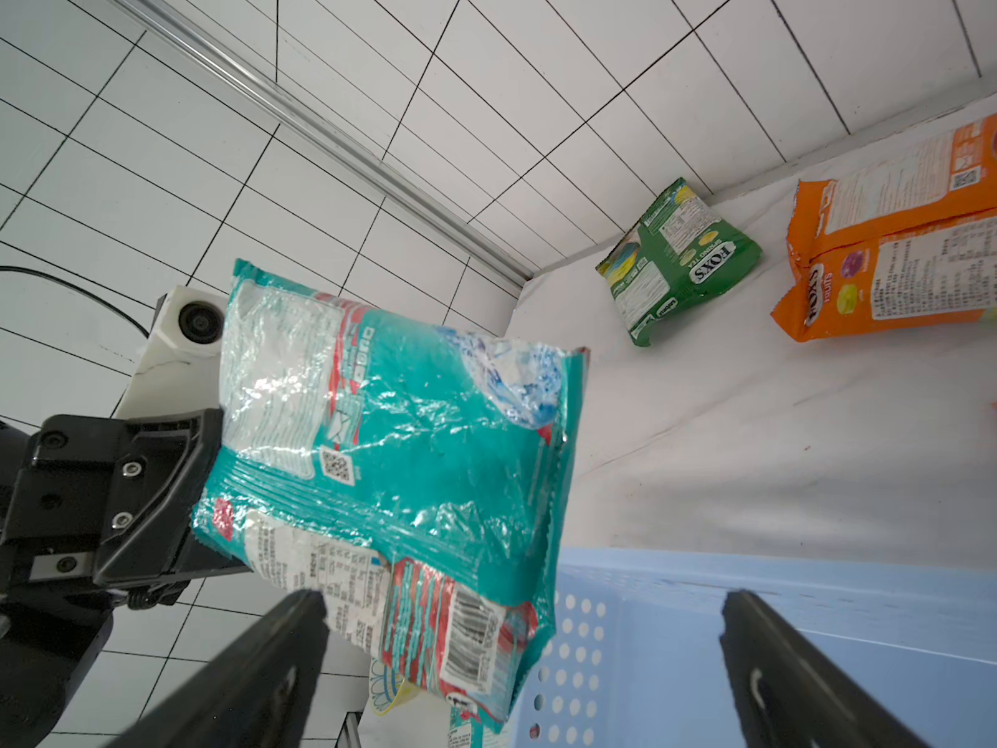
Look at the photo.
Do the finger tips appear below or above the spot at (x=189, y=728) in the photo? In the photo, the finger tips are above the spot at (x=189, y=728).
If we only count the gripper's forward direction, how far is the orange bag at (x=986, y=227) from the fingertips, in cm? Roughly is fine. 17 centimetres.
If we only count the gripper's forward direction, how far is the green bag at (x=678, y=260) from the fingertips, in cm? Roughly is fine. 36 centimetres.
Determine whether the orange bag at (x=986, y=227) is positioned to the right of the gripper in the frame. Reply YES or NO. YES
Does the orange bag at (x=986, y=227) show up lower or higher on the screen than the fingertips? In the 2D image, the orange bag at (x=986, y=227) appears higher than the fingertips.
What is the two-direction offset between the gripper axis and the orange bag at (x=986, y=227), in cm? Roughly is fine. Move 24 centimetres to the right and 5 centimetres up.
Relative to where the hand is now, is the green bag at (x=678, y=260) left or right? Going by the photo, right.
